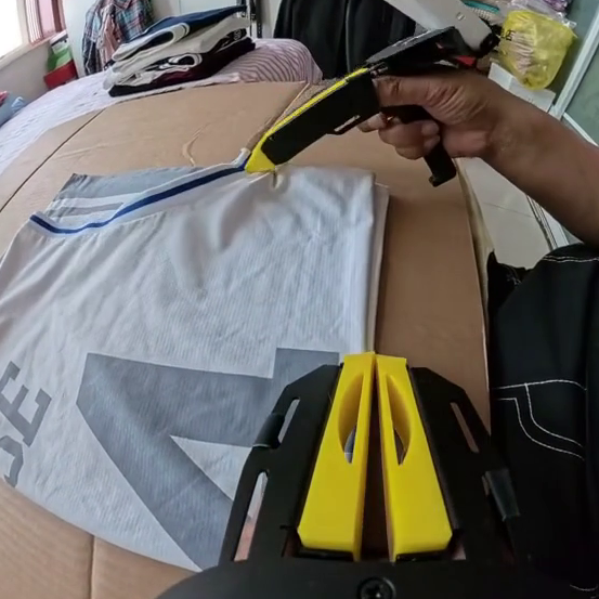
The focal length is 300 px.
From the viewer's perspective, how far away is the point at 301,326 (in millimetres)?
258

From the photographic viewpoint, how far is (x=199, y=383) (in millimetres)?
232

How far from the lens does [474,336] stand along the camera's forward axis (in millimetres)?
250

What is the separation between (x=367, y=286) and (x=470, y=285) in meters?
0.115

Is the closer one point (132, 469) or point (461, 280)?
point (132, 469)

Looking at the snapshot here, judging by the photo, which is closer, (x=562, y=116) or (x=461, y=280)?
(x=461, y=280)

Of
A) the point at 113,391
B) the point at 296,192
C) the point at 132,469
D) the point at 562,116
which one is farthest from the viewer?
the point at 562,116

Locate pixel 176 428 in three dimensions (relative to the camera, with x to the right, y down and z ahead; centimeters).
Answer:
(-9.8, 9.2, 21.2)

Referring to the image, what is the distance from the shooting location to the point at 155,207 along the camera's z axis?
0.335 meters

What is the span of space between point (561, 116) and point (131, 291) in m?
2.693

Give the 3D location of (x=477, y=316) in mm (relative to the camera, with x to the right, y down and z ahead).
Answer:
(172, 12, 263)

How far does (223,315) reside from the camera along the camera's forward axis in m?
0.268

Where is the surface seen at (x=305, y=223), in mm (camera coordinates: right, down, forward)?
(5, -81, 326)

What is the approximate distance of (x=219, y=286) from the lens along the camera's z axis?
0.286 meters

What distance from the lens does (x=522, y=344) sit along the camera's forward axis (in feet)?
0.830

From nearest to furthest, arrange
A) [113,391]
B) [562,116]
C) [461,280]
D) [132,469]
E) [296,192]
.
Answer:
[132,469] → [113,391] → [461,280] → [296,192] → [562,116]

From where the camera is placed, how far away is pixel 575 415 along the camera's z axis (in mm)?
179

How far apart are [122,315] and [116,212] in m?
0.144

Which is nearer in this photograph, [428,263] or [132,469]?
[132,469]

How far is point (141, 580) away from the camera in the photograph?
15.0cm

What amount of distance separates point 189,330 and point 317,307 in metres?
0.114

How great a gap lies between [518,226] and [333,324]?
72.54 inches

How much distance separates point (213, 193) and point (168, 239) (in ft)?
0.237
